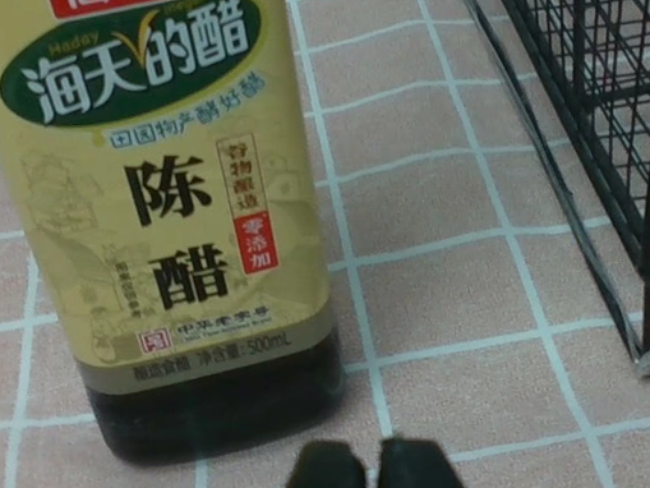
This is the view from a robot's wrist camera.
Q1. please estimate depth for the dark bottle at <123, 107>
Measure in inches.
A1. About 8.4 inches from the camera.

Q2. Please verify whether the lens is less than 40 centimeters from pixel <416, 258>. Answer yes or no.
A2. yes

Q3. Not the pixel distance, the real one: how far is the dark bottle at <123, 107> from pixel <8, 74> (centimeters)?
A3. Straight line: 2.1 centimeters.

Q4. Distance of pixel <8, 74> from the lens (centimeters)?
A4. Somewhere near 20.5 centimeters.

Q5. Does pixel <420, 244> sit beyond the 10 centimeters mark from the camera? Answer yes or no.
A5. yes

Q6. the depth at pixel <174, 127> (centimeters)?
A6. Estimated at 21.9 centimeters.

